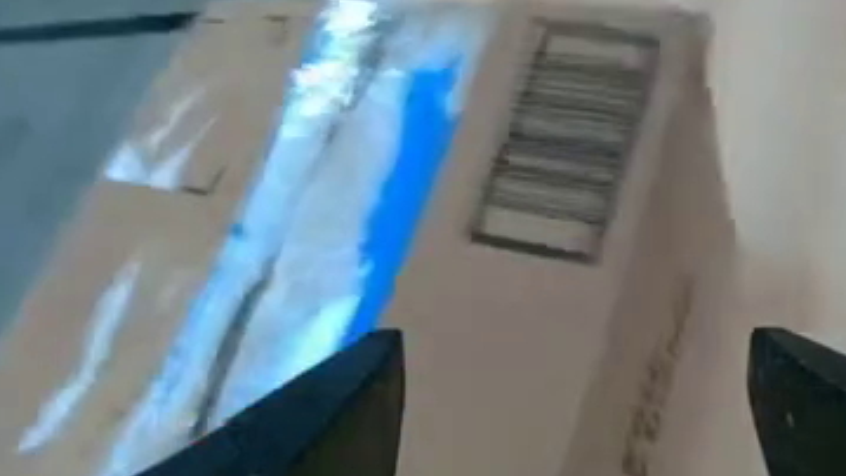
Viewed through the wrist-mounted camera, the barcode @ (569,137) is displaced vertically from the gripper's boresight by 0.6 cm up.
